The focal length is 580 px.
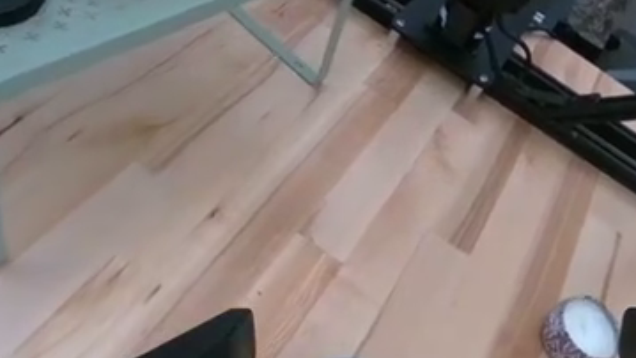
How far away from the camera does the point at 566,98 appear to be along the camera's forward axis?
646 mm

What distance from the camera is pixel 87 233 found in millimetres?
424

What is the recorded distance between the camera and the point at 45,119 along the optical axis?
0.47 metres

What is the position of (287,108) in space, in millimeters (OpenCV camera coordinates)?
(-26, -64, 557)

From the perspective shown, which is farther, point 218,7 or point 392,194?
point 392,194

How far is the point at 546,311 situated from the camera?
484 mm

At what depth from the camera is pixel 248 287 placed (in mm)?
432

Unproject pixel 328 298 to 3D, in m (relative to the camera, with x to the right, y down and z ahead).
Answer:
(0.009, 0.093, 0.440)

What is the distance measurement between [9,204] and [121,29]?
0.542 ft

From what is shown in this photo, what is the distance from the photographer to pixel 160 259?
0.43m

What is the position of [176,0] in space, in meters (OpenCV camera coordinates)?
(-0.082, -0.104, 0.365)

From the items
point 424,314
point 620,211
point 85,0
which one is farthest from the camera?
point 620,211

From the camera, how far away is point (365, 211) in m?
0.50

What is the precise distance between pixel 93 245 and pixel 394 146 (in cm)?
28.4

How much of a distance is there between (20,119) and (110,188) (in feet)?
0.29

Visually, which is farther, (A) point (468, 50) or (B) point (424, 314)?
(A) point (468, 50)

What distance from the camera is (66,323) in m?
0.38

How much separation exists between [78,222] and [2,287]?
67mm

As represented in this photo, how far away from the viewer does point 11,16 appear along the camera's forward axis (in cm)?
31.6

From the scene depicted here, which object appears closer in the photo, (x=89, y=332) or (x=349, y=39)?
(x=89, y=332)

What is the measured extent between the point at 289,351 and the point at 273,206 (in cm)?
12.8

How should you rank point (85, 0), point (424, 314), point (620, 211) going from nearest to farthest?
point (85, 0) → point (424, 314) → point (620, 211)

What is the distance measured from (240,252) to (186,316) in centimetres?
6.7
